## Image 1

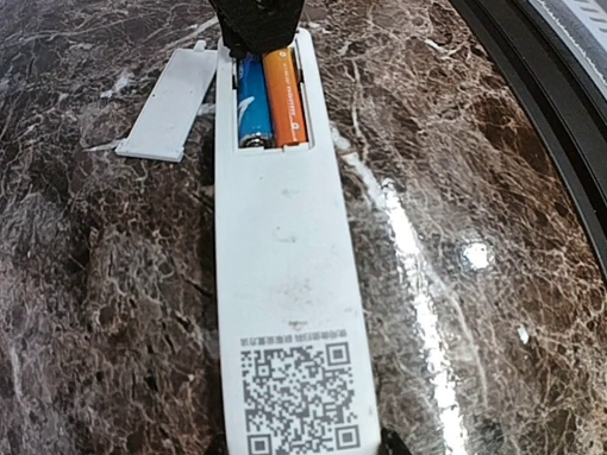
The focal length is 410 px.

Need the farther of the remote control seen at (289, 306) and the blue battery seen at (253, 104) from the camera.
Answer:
The blue battery is farther.
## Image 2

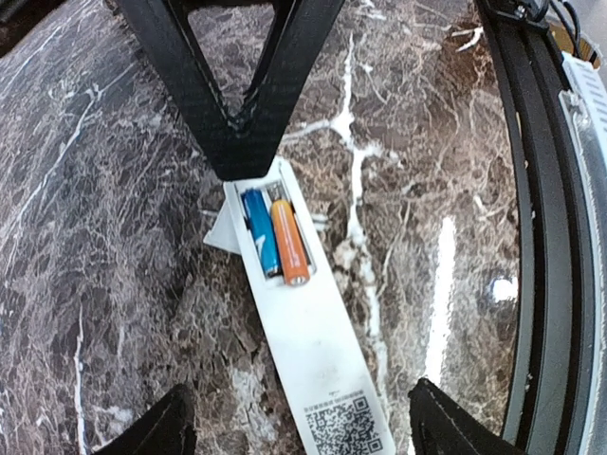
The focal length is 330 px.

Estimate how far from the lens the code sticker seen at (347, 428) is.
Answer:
I'd estimate 113 millimeters.
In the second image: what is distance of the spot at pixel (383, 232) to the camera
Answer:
Its depth is about 163 millimeters.
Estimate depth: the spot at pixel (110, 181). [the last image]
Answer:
Its depth is about 197 millimeters.
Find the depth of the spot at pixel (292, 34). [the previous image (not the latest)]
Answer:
Estimated at 127 millimeters.
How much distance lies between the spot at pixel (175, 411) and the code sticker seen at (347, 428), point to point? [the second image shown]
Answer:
I get 70 millimeters.
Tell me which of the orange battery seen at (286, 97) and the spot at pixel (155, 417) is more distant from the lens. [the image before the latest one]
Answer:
The orange battery seen at (286, 97), by depth.
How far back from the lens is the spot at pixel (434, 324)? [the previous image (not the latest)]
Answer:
The depth is 114 millimeters.
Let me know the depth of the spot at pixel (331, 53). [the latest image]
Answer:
220 millimeters.
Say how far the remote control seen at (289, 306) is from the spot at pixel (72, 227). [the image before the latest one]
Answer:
Roughly 87 millimeters.
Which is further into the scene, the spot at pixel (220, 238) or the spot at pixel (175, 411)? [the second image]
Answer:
The spot at pixel (220, 238) is deeper.
